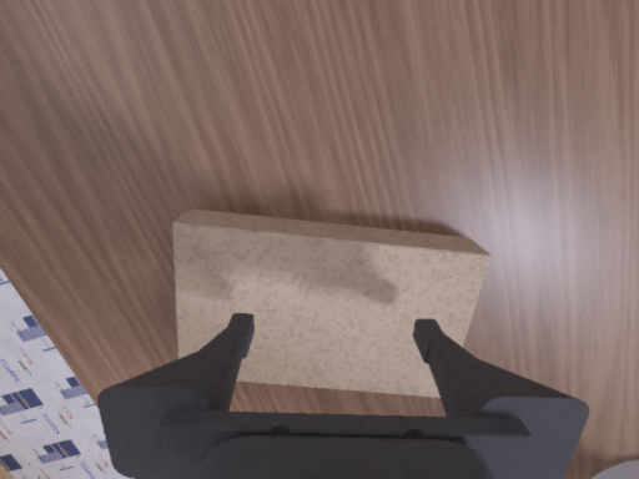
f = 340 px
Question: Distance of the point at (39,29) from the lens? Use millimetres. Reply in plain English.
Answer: Measured from the camera, the point at (39,29) is 145 millimetres away.

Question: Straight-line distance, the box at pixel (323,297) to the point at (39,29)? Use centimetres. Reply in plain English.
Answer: In the real scene, the box at pixel (323,297) and the point at (39,29) are separated by 17.2 centimetres, point to point.

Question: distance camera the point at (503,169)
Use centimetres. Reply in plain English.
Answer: From the lens, the point at (503,169) is about 16.7 centimetres away.

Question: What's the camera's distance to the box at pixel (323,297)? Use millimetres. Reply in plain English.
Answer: Along the camera's viewing axis, the box at pixel (323,297) is 162 millimetres out.

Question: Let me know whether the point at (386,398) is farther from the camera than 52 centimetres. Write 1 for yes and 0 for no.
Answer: 0

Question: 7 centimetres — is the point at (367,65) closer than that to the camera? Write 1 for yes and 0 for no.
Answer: 0

